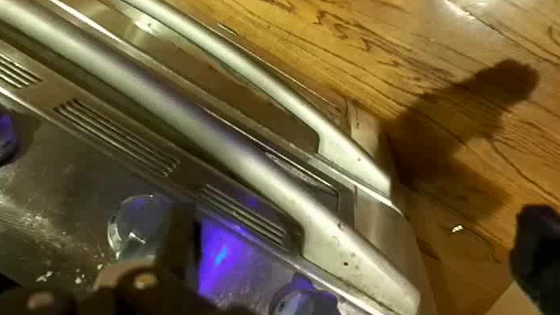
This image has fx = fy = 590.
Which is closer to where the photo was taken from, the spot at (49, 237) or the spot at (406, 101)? The spot at (49, 237).
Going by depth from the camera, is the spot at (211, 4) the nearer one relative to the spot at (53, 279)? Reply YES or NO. NO.
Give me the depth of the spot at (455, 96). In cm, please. 126 cm.
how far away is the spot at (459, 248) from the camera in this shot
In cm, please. 135 cm.
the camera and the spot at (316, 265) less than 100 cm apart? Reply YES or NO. YES.
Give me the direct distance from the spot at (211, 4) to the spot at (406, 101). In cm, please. 46 cm.
